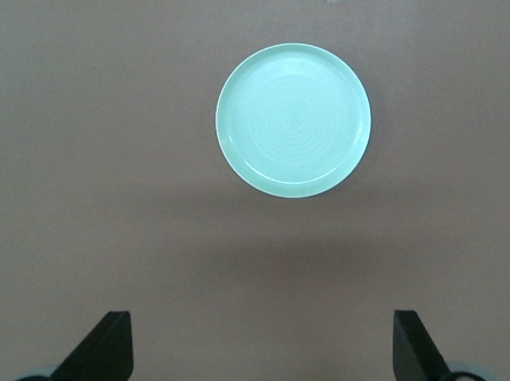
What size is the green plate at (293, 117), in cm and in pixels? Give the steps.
True span ≈ 18.6 cm
Opposite edges: (216, 120), (370, 120)
Span in pixels = 370 − 216 = 154 px
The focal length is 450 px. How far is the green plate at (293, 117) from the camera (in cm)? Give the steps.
Depth = focal length × true span ÷ span in pixels = 450 × 18.6 ÷ 154 = 54.4 cm
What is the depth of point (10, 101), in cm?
55.1
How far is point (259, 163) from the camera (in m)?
0.552
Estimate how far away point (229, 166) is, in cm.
55.7
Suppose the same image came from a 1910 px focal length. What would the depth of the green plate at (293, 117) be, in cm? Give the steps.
Depth = focal length × true span ÷ span in pixels = 1910 × 18.6 ÷ 154 = 230.7 cm
